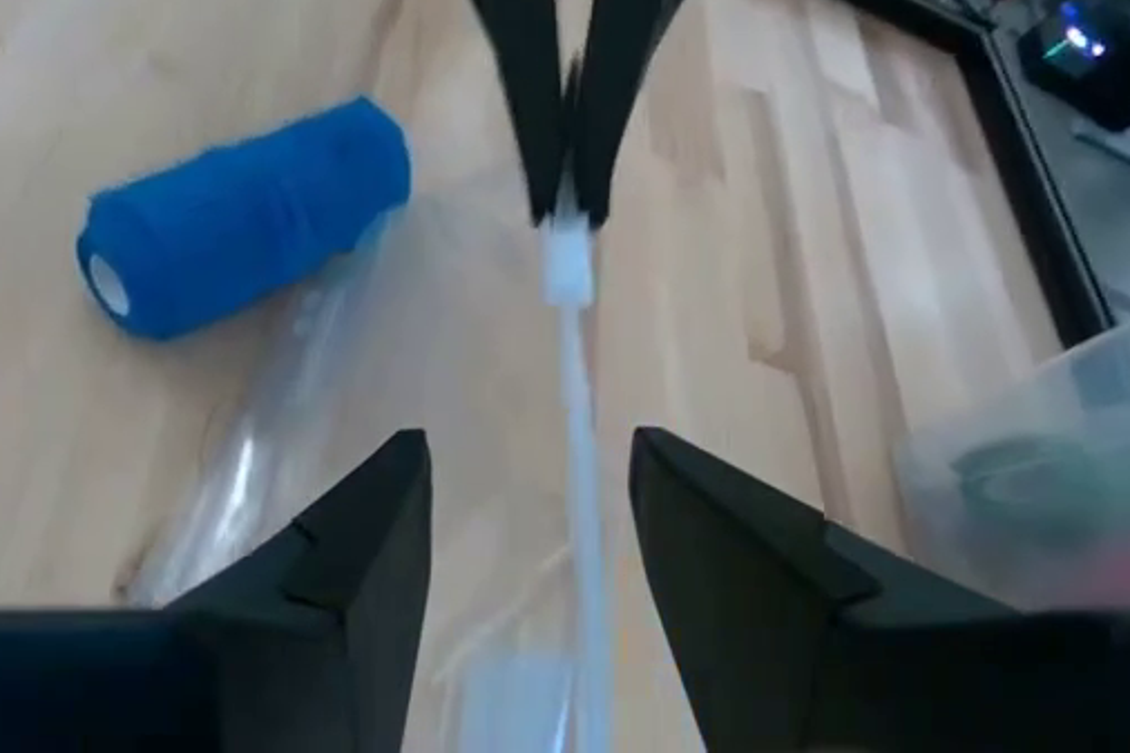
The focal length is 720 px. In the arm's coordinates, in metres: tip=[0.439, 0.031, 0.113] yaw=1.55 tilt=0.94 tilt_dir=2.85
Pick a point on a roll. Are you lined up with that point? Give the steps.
Roll: pixel (211, 231)
Where the gripper would land if it went straight down: (354, 610)
Offset right in the image ~ -0.059 m
Offset up in the image ~ 0.088 m
Image right, in the arm's axes = (cos(yaw), sin(yaw)) = (cos(1.55), sin(1.55)) = (0.021, 1.000)
Image up, in the arm's axes = (-sin(yaw), cos(yaw)) = (-1.000, 0.021)
Move = offset right * image right + offset up * image up = -0.059 * (0.021, 1.000) + 0.088 * (-1.000, 0.021) = (-0.089, -0.057) m
Target = tip + move = (0.439, 0.031) + (-0.089, -0.057) = (0.350, -0.026) m
Distance to move = sqrt((-0.089)**2 + (-0.057)**2) = 0.106 m
Lined up (within 0.02 m)? 0.106 >= 0.02, so no
